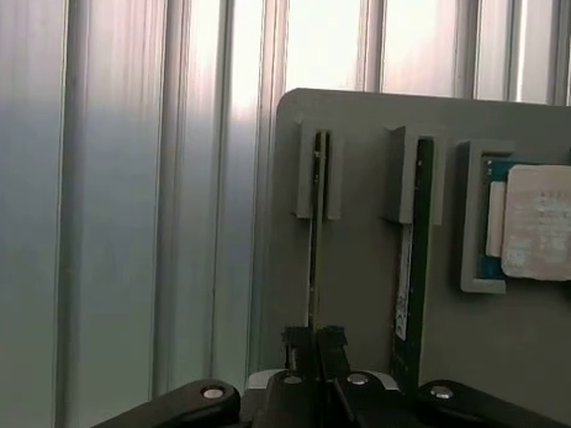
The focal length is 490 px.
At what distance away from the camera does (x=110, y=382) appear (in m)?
0.20

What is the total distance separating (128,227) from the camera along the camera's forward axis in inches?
7.88

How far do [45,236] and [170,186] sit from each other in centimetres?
5.5

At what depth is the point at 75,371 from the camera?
0.668ft

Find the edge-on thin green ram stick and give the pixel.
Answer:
[316,247]

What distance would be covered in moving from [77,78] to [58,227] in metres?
0.06

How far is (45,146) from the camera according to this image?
0.646 feet

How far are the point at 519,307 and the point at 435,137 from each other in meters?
0.08

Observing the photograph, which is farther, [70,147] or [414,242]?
[70,147]

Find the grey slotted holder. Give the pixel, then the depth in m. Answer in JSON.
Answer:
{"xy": [369, 284], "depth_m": 0.194}

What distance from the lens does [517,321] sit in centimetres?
19.7

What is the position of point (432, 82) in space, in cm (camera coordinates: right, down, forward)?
(6.1, -5.5, 19.9)

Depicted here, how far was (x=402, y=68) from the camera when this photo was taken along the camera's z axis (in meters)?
0.20

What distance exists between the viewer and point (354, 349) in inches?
7.70

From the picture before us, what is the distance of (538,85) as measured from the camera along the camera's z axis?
0.656 feet

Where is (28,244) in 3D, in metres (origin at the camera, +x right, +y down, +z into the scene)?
(-0.105, 0.013, 0.199)

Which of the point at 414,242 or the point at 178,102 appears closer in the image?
the point at 414,242

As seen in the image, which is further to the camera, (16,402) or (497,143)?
(16,402)

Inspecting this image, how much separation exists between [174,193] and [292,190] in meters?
0.05
